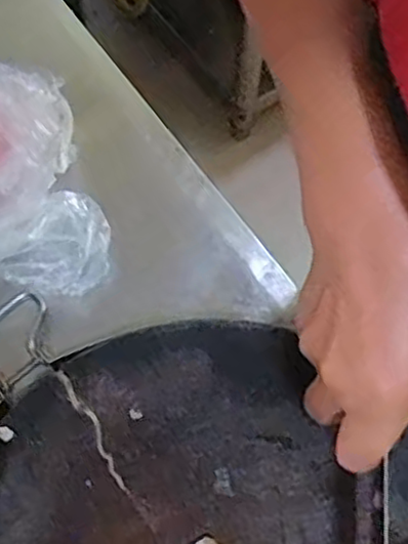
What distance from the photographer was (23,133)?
0.493m

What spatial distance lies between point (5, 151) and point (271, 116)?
118.5cm

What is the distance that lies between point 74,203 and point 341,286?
10.09 inches

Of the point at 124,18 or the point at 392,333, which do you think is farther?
the point at 124,18

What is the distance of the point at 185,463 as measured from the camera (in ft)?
1.456

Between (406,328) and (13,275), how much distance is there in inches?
11.34

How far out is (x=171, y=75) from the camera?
5.311ft

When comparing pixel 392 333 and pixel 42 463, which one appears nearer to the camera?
pixel 392 333

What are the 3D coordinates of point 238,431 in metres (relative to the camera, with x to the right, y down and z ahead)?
(0.021, 0.099, 0.449)

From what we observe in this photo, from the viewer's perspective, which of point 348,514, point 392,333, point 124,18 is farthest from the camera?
point 124,18

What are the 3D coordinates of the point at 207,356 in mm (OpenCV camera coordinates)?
(2, 54, 464)

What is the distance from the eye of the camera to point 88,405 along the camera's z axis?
45.1 centimetres

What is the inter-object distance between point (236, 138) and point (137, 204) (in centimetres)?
109.4

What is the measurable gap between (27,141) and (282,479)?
0.904 ft

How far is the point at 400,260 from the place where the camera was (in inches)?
12.03

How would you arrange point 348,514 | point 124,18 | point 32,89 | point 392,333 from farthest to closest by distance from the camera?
point 124,18 > point 32,89 > point 348,514 > point 392,333

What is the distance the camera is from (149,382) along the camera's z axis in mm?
458

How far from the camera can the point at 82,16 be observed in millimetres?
1464

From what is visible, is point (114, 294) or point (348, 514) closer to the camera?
point (348, 514)

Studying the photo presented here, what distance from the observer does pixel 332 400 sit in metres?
0.332

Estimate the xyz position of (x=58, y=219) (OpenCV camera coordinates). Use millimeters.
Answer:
(-102, -37, 506)

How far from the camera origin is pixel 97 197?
537 mm

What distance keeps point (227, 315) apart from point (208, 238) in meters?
0.060
